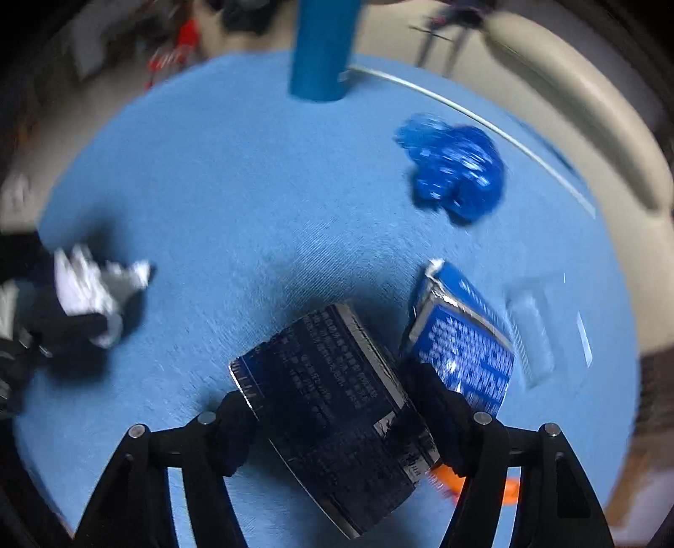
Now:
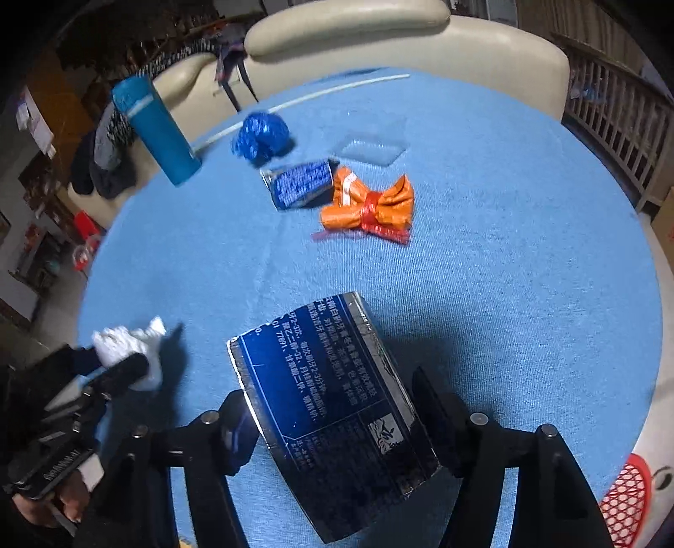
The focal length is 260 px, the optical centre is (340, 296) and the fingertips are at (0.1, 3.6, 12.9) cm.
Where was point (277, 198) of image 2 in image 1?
[421, 355]
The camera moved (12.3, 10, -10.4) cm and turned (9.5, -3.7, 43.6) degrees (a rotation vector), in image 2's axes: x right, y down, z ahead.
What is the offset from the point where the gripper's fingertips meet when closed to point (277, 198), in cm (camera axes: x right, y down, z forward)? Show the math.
Match in image 1: (421, 355)
Lens distortion: small
Corrected for the turn = (421, 355) rotated by (-9.5, 3.7, -43.6) degrees = (477, 316)
Disparity in x = 477 − 277 = 200 px
Pixels from centre = 477 − 340 = 137 px
Depth = (focal length × move right − pixels from centre × move ahead) ÷ disparity = (260 × 12.3 − 137 × (-10.4)) ÷ 200 = (3198 − (-1424.8)) ÷ 200 = 4622.8 ÷ 200 = 23.1 cm
Right of the camera ≈ -6.0 cm
Down from the camera ≈ -9.3 cm
Offset = (right, down, depth) − fingertips = (-6.0, -9.3, 23.1) − (0.1, 3.6, 12.9) = (-6.1, -12.9, 10.2) cm
Between the fingers? no
